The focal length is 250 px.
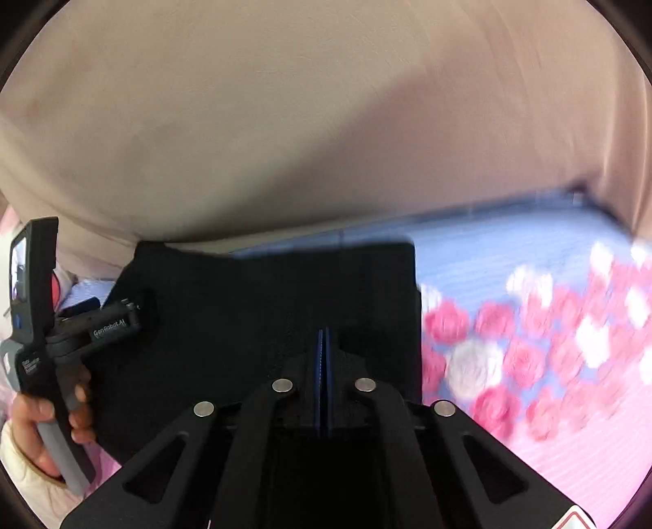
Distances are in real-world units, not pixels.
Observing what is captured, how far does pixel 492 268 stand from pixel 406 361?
0.333ft

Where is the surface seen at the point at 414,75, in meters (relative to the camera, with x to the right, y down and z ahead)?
(0.045, -0.102, 0.094)

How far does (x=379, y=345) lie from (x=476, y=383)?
0.222ft

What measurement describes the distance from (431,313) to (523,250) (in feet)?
0.346

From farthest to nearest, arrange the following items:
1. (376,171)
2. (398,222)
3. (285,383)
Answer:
(398,222)
(376,171)
(285,383)

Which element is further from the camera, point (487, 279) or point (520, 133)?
point (487, 279)

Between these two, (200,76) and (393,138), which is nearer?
(200,76)

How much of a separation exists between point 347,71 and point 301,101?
0.096 ft

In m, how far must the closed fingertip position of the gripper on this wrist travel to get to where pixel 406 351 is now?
0.055

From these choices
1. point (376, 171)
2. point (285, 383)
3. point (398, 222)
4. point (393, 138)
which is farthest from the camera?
point (398, 222)

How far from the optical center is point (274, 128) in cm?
12.6

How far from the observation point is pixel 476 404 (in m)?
0.112

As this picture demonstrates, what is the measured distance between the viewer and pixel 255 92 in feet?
0.340

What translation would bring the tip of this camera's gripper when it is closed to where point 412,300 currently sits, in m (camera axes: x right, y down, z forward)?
(0.060, -0.017, 0.040)

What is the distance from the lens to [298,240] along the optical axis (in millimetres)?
240

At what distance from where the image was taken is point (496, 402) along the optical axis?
10.7 centimetres

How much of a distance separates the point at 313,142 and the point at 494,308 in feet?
0.533

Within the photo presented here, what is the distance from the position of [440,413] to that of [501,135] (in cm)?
16.6

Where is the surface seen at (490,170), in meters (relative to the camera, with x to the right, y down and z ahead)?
(0.124, -0.078, 0.148)

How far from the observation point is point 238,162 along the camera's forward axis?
147 mm

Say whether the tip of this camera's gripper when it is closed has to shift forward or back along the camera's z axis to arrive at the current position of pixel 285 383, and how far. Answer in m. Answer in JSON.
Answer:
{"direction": "back", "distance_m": 0.049}

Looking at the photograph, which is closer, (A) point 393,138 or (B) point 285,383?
(B) point 285,383

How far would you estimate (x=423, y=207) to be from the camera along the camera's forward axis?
20.0cm

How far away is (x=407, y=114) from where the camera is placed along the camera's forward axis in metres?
0.115

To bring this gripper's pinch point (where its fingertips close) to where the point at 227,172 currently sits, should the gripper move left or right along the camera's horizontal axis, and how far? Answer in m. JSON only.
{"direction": "left", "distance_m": 0.069}

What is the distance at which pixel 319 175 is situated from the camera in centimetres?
16.3

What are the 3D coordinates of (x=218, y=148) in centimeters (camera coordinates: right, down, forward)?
(-6.8, -7.9, 13.5)
